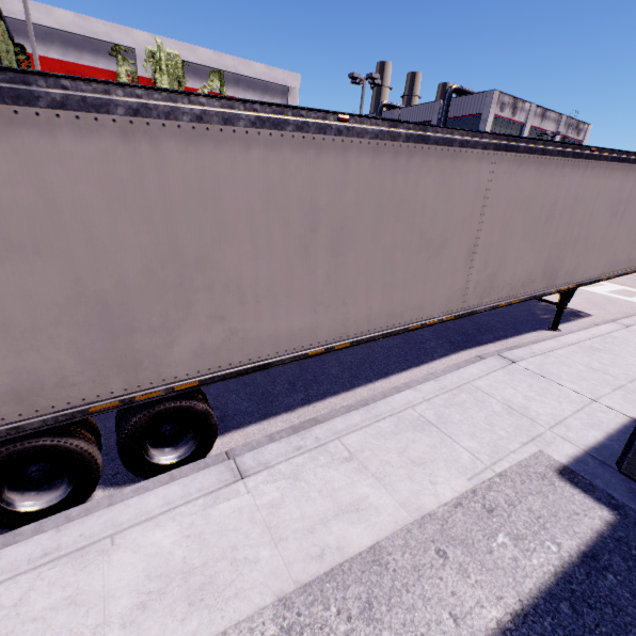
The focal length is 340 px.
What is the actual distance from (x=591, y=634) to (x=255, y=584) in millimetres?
2425

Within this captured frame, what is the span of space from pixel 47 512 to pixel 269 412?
107 inches

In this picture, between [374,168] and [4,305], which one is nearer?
[4,305]

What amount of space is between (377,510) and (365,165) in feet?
12.2

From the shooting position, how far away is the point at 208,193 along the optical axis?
325 cm

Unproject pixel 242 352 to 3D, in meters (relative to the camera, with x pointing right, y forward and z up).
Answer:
(-0.89, 4.02, -0.41)

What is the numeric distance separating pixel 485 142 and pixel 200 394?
203 inches

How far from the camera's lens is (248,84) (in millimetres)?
26695

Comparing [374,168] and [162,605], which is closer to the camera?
[162,605]

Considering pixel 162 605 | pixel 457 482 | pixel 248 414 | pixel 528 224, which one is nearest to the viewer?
pixel 162 605

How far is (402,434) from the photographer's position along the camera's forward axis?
14.3 ft

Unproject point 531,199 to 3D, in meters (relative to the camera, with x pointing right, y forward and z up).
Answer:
(3.65, 5.87, 2.03)

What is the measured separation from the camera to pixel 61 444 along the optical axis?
10.9ft

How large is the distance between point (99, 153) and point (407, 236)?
3553 millimetres

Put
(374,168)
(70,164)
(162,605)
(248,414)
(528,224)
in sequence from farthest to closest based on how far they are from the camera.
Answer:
(528,224), (248,414), (374,168), (70,164), (162,605)

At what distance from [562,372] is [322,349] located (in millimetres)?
4369

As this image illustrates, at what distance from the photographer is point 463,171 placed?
483 centimetres

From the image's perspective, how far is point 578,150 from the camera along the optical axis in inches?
239

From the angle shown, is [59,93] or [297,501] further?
[297,501]

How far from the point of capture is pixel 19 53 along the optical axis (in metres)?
15.4

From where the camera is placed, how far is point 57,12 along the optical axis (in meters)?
20.2

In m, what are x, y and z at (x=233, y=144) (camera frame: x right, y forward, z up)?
(-0.79, 3.21, 1.61)

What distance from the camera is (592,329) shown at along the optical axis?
8.11 m
